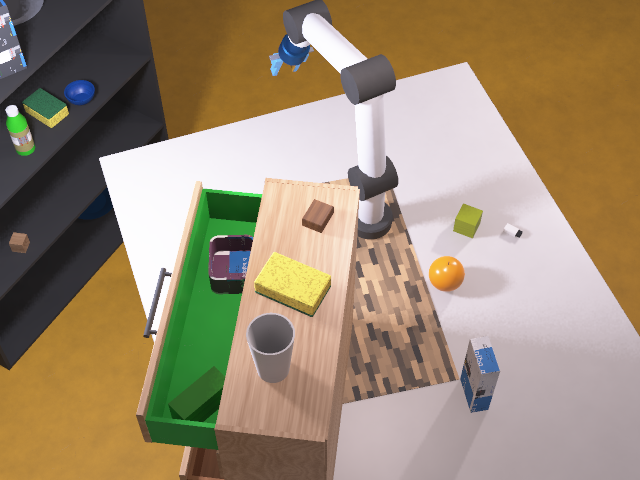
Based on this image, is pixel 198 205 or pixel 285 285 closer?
pixel 285 285

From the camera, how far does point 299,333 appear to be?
1.677 metres

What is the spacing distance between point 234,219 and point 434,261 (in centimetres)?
54.0

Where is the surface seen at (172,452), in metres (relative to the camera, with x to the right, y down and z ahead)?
(-0.419, 0.604, 2.827)

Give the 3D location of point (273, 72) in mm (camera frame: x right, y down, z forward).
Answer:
(-118, -425, 2524)

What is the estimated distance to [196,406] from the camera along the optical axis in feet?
5.437

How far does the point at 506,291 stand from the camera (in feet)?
7.522

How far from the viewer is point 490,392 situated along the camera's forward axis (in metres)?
2.049

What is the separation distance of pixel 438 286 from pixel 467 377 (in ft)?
0.818

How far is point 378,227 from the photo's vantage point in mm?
2354

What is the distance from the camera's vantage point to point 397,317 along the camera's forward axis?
2250 millimetres

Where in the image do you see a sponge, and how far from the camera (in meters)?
(293, 284), 1.695 meters

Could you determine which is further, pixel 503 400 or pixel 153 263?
pixel 153 263

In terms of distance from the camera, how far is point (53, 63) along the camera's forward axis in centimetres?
289.3

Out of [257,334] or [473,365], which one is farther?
[473,365]

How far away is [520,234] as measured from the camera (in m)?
2.371

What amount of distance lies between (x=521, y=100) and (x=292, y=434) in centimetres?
234.9

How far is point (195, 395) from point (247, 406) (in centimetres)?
11.7
